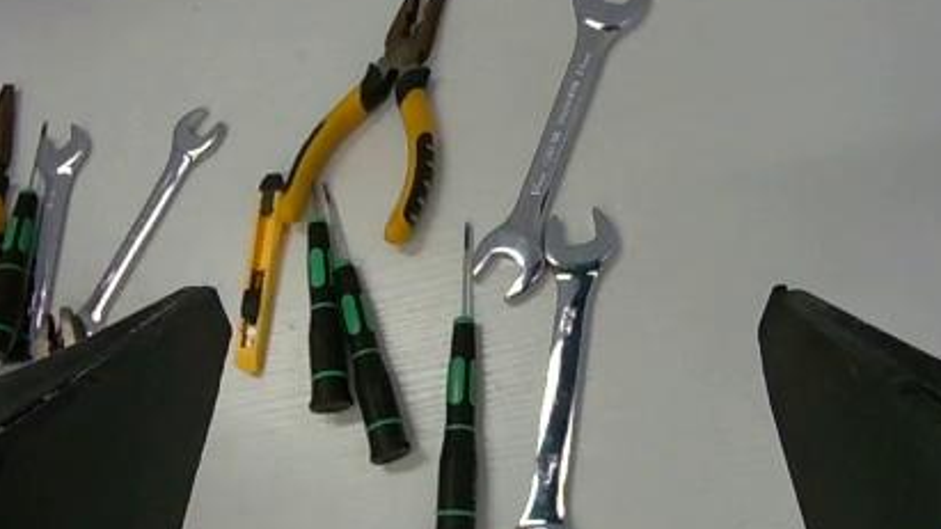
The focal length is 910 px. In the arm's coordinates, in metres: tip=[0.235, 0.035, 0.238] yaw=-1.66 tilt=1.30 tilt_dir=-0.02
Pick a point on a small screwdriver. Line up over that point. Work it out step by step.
Small screwdriver: pixel (456, 518)
Where the gripper would land: (640, 484)
Offset right in the picture ≈ -0.071 m
Offset up in the picture ≈ -0.012 m
Picture right, in the arm's axes = (cos(yaw), sin(yaw)) = (cos(-1.66), sin(-1.66)) = (-0.089, -0.996)
Picture up, in the arm's axes = (-sin(yaw), cos(yaw)) = (0.996, -0.089)
Move = offset right · picture right + offset up · picture up = -0.071 · (-0.089, -0.996) + (-0.012) · (0.996, -0.089) = (-0.006, 0.072) m
Target = tip + move = (0.235, 0.035) + (-0.006, 0.072) = (0.229, 0.107) m
Length of the move = √((-0.006)² + 0.072²) = 0.072 m
Lined up before moving (within 0.02 m)? 0.072 ≥ 0.02, so no
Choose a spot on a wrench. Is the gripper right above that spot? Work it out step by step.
Wrench: pixel (603, 19)
Where the gripper would land: (640, 484)
Offset right in the picture ≈ -0.003 m
Offset up in the picture ≈ 0.224 m
Picture right, in the arm's axes = (cos(yaw), sin(yaw)) = (cos(-1.66), sin(-1.66)) = (-0.089, -0.996)
Picture up, in the arm's axes = (-sin(yaw), cos(yaw)) = (0.996, -0.089)
Move = offset right · picture right + offset up · picture up = -0.003 · (-0.089, -0.996) + 0.224 · (0.996, -0.089) = (0.223, -0.017) m
Target = tip + move = (0.235, 0.035) + (0.223, -0.017) = (0.458, 0.018) m
Length of the move = √(0.223² + (-0.017)²) = 0.224 m
Lined up (within 0.02 m)? 0.224 ≥ 0.02, so no
